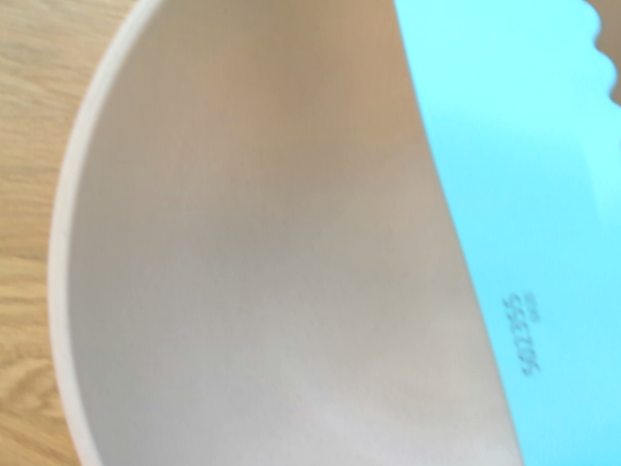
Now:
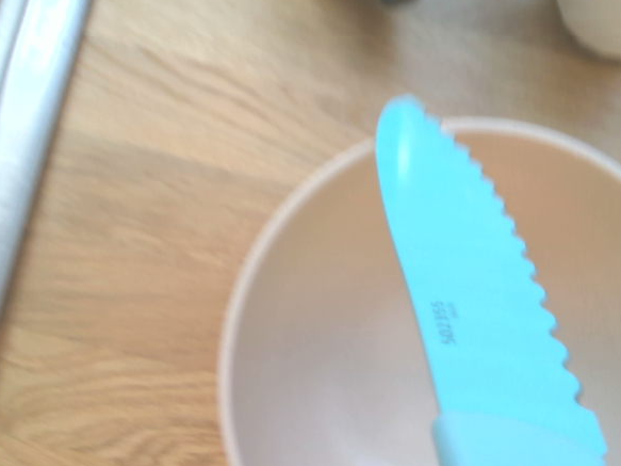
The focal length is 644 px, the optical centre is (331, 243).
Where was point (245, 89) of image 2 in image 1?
out of view
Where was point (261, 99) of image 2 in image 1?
out of view
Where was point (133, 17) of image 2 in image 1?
out of view
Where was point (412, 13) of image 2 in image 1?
out of view
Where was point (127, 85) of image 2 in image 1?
out of view
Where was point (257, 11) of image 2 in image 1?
out of view
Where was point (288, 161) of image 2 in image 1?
out of view
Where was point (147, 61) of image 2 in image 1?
out of view
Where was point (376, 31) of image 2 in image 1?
out of view
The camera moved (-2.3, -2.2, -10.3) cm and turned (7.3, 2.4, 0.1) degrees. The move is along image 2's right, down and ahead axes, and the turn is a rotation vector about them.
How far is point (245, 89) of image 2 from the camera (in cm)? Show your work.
In image 1: out of view, so can't triangulate
Estimated depth ≈ 32.0 cm
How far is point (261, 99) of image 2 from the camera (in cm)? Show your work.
In image 1: out of view, so can't triangulate
Estimated depth ≈ 32.0 cm
